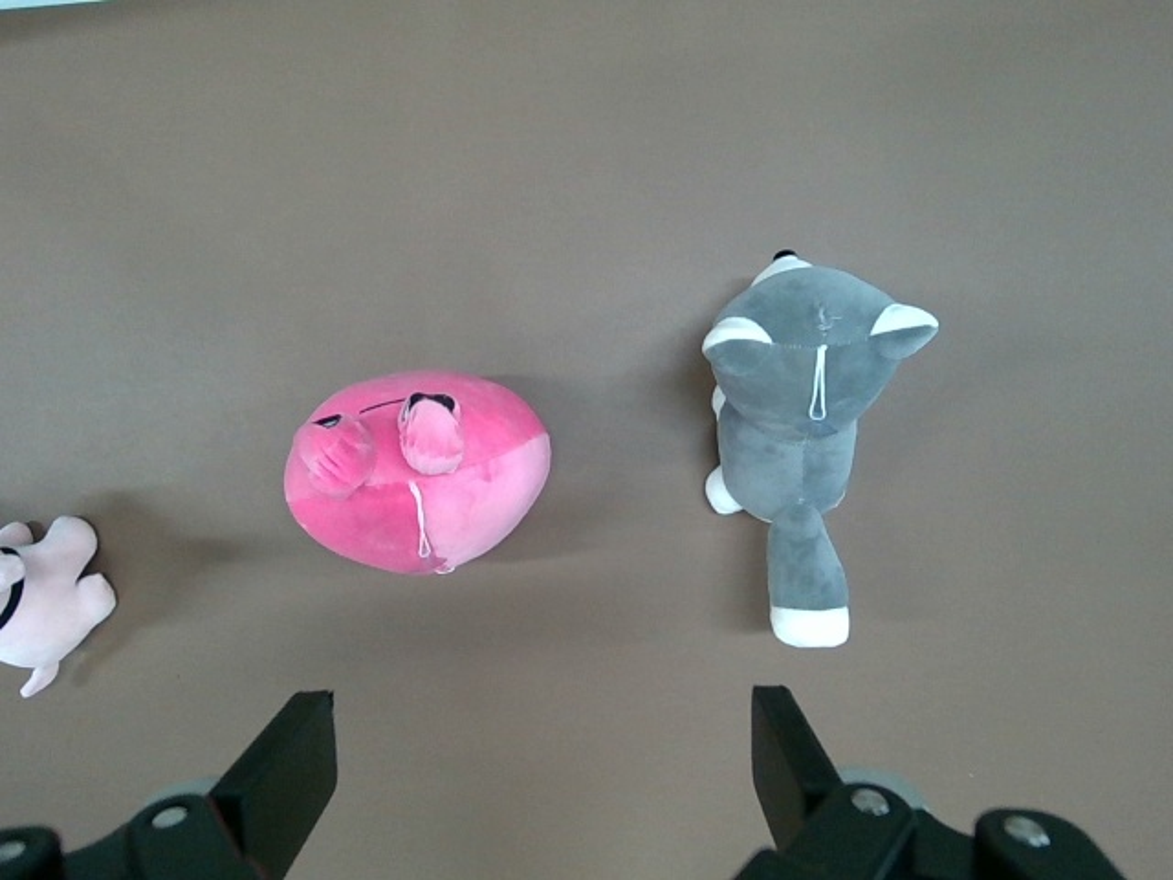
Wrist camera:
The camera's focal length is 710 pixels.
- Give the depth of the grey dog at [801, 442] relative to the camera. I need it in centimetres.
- 47.8 cm
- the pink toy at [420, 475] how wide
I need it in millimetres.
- 182 mm
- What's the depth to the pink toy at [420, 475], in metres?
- 0.439 m
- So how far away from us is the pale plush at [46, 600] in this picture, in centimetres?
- 55.5 cm
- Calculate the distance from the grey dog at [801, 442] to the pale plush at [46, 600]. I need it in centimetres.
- 59.1 cm
